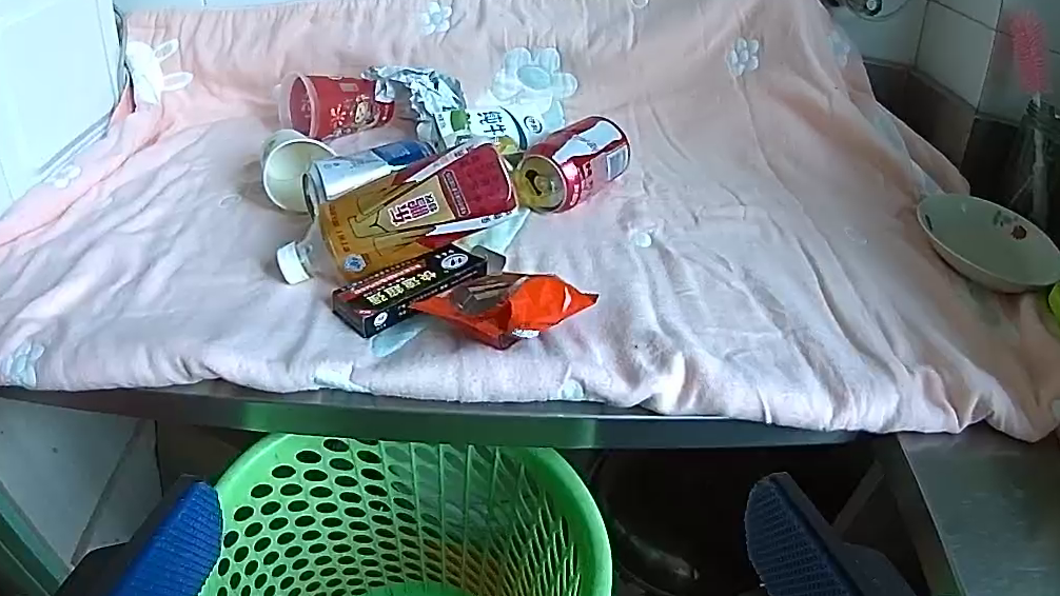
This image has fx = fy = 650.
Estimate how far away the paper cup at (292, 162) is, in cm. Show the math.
Actual span ≈ 6.6 cm
Opposite edges: (274, 204), (304, 137)
Span in pixels = √((304 - 274)² + (204 - 137)²) = 73 px
Depth = focal length · actual span / span in pixels = 650 · 6.6 / 73 = 58.8 cm
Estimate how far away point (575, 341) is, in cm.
42.4
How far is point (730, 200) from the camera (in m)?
0.604
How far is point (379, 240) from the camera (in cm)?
45.8
